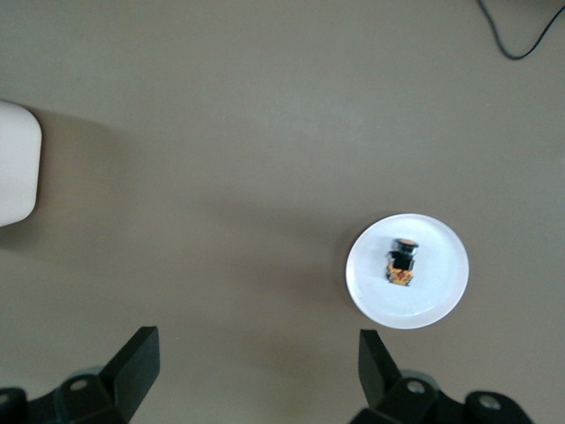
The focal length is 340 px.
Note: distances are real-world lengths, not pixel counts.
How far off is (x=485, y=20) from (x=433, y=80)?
106 mm

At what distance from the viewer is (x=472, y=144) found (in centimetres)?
51.2

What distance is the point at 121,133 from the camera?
0.56 metres

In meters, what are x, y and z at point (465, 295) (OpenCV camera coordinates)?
(0.292, 0.132, 0.547)

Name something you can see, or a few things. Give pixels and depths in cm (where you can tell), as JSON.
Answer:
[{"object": "glass jar", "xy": [402, 261]}, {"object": "plate", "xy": [437, 296], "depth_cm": 54.8}]

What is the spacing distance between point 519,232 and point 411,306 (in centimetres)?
20.1

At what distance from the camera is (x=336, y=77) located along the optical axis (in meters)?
0.52

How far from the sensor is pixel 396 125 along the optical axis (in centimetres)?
51.9

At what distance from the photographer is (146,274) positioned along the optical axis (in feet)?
1.95

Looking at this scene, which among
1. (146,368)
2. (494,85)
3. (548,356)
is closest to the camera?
(146,368)

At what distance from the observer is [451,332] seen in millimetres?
559

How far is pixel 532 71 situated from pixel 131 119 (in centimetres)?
61.5

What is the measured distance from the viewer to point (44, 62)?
556 mm

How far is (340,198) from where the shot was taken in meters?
0.54

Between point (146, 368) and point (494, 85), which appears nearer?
point (146, 368)

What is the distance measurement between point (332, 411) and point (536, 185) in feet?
1.64

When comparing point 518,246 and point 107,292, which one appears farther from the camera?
point 107,292

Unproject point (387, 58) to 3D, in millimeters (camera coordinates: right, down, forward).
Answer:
(152, -230, 506)
